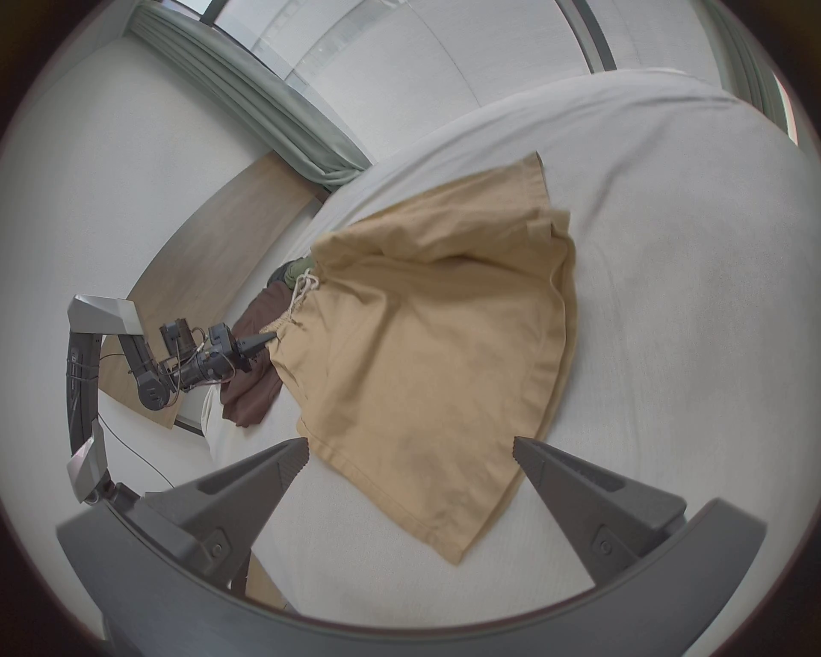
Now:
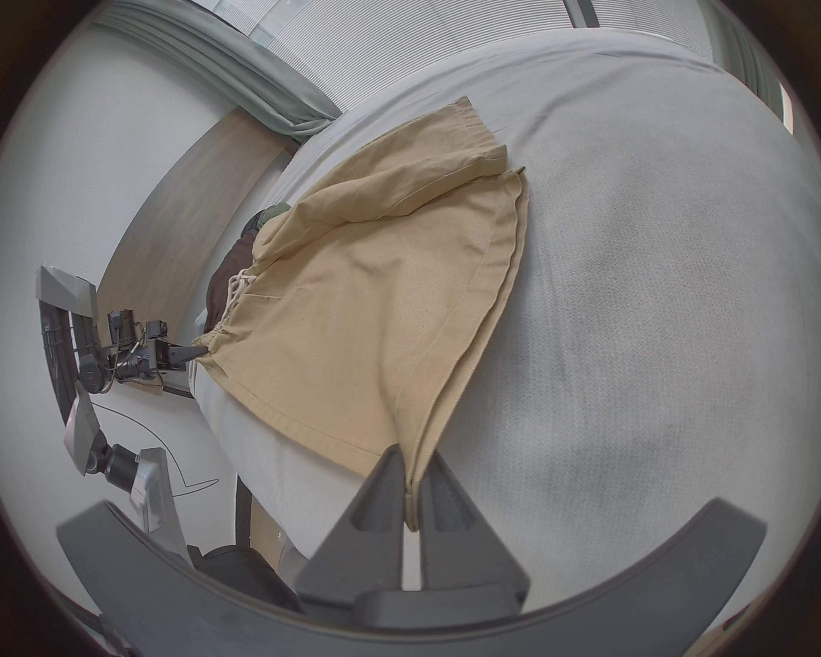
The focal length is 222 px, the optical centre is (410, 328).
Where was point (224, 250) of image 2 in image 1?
[250, 291]
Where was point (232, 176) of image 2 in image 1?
[263, 219]
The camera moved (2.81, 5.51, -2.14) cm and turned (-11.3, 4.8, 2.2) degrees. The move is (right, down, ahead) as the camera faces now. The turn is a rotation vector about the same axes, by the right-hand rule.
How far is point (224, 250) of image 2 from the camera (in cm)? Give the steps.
Match in image 1: (250, 291)
Lens distortion: too large to triangulate
Depth by eye ~ 80.5 cm
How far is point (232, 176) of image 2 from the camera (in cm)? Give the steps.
Match in image 1: (263, 219)
Lens distortion: too large to triangulate
Depth by eye ~ 75.8 cm
